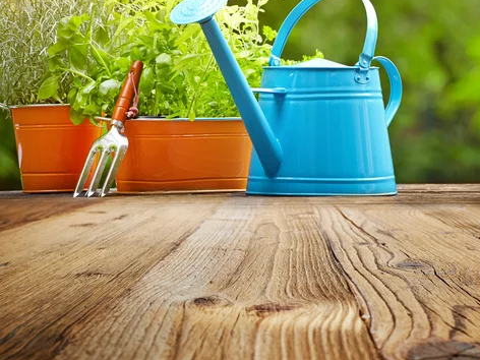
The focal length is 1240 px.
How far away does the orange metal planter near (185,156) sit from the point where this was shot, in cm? 195.6 cm
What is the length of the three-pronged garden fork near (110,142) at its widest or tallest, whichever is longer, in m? 0.221 m
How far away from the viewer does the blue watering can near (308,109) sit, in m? 1.954 m
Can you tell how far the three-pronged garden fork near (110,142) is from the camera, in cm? 188.5 cm
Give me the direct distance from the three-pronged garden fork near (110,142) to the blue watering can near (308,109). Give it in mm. 313 mm
